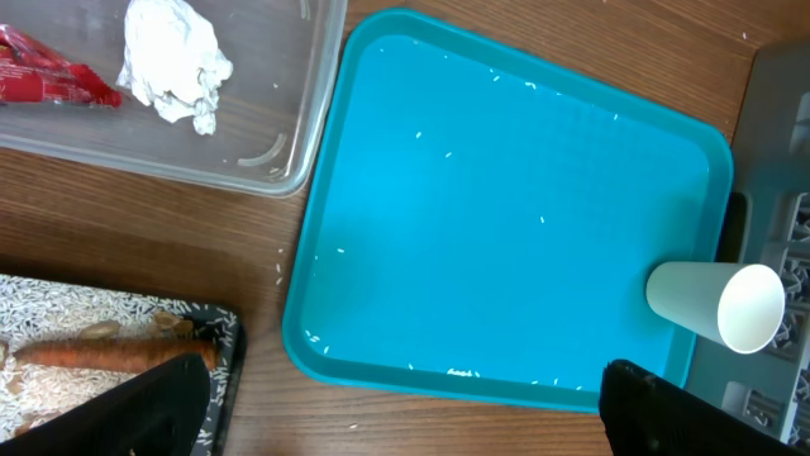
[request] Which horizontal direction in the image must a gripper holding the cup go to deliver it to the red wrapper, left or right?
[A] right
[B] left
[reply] [B] left
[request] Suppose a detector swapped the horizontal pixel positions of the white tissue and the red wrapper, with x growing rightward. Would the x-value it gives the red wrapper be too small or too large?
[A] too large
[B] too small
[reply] [A] too large
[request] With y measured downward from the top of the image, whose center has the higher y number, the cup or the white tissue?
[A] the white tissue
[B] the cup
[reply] [B] the cup
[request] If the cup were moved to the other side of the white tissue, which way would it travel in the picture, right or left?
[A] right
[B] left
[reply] [B] left
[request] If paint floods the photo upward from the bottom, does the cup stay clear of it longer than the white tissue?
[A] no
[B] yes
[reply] [A] no
